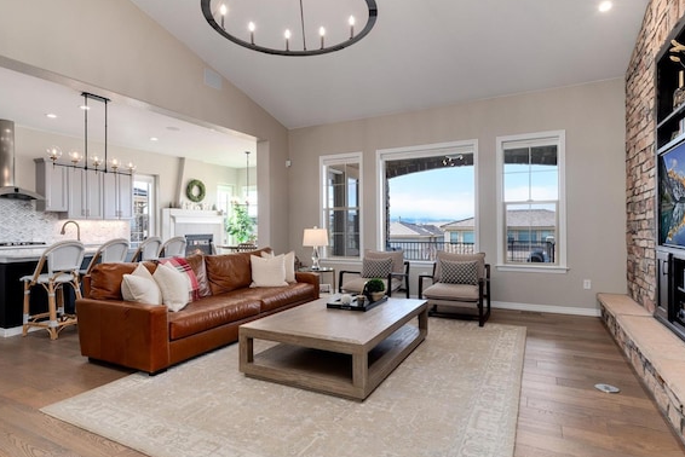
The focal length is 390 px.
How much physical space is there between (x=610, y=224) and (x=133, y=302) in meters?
5.52

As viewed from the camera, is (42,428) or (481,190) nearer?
(42,428)

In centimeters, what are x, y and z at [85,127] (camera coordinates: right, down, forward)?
(-454, -178, 685)

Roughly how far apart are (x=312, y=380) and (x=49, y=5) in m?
4.20

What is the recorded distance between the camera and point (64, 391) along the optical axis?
9.28 feet

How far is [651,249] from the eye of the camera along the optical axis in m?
3.98

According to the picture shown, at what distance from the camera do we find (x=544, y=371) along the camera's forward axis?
324cm

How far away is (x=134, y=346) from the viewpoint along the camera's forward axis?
311 centimetres

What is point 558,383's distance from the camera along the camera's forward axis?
300cm

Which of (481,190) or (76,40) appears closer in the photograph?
(76,40)

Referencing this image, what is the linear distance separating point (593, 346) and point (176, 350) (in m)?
3.88

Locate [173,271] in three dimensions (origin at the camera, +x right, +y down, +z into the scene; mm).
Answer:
(-1572, 399, 3628)

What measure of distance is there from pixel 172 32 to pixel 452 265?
15.3 feet

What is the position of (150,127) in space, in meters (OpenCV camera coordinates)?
(-3.52, -1.85, 7.15)

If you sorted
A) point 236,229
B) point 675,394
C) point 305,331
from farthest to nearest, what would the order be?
1. point 236,229
2. point 305,331
3. point 675,394

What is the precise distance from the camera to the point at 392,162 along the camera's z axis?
659 centimetres

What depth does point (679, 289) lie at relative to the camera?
10.6 feet

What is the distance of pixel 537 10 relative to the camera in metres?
4.12

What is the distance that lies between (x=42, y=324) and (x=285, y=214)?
12.8ft

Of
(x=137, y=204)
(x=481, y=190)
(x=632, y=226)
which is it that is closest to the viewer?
(x=632, y=226)

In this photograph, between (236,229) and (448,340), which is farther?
(236,229)

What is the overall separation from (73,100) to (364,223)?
15.7 ft

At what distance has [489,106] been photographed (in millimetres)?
5747
